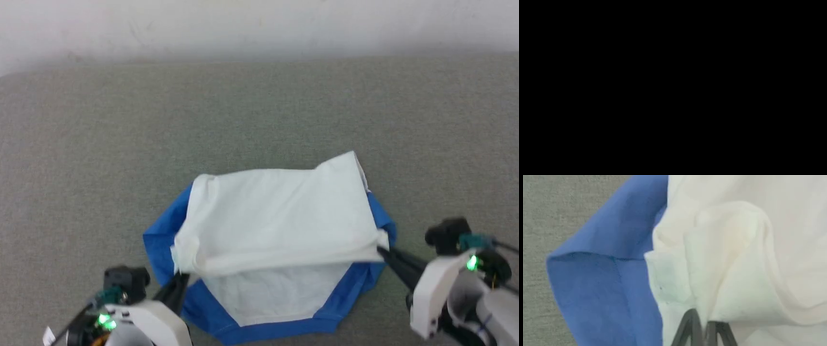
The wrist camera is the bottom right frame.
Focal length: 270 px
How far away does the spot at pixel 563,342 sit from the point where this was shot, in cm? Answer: Approximately 16.2 cm.
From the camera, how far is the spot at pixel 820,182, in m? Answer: Approximately 0.216 m.
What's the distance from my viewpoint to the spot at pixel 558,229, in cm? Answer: Approximately 20.0 cm.
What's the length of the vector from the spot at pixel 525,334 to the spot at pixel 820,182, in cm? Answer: Approximately 23.9 cm.
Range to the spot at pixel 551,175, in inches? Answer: Approximately 9.1 in.
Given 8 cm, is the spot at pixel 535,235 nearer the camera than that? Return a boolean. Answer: False
